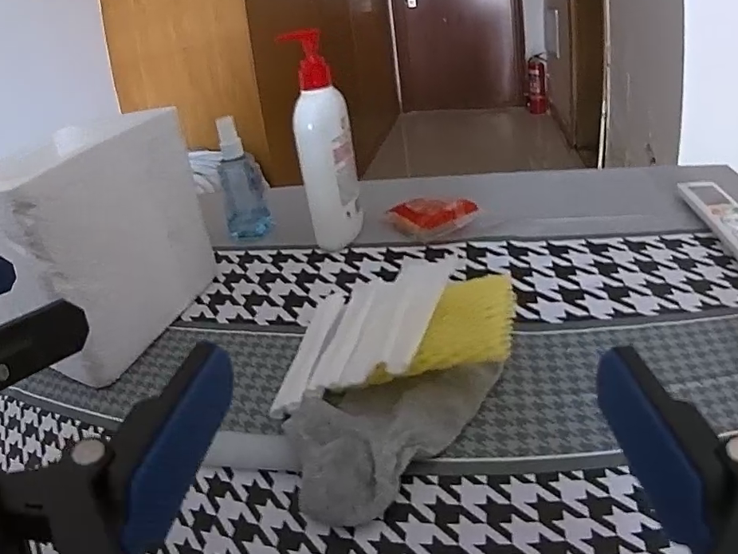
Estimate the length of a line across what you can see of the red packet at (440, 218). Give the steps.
True size ≈ 8.4 cm
Edge pixels: (386, 218), (473, 218)
Size in the image = 473 - 386 = 87 px
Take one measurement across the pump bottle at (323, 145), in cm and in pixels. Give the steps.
True size ≈ 20.0 cm
Edge pixels: (306, 29), (339, 249)
Size in the image = √((339 - 306)² + (249 - 29)²) = 222 px
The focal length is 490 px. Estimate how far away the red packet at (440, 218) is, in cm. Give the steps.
Distance = focal length · true size / size in the image = 490 · 8.4 / 87 = 47.3 cm
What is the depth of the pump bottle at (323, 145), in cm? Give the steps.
Distance = focal length · true size / size in the image = 490 · 20.0 / 222 = 44.1 cm
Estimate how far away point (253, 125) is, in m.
1.507
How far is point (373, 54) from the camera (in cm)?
304.5
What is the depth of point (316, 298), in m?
0.383
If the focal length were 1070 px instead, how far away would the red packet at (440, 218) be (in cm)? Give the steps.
Distance = focal length · true size / size in the image = 1070 · 8.4 / 87 = 103.3 cm
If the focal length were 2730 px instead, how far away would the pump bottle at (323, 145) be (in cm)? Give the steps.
Distance = focal length · true size / size in the image = 2730 · 20.0 / 222 = 245.9 cm
